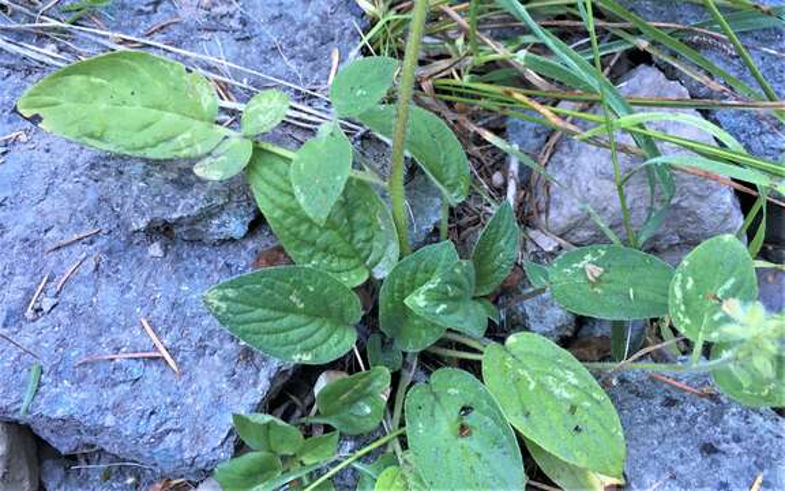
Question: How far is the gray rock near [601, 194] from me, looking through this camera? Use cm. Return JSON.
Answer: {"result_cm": 45.6}

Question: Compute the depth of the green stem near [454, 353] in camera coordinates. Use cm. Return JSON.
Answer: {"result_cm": 42.6}

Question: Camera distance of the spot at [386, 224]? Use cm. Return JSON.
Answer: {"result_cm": 41.7}

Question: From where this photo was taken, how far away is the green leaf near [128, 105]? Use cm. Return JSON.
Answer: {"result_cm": 40.7}

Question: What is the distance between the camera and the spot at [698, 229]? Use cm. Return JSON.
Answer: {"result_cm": 45.7}

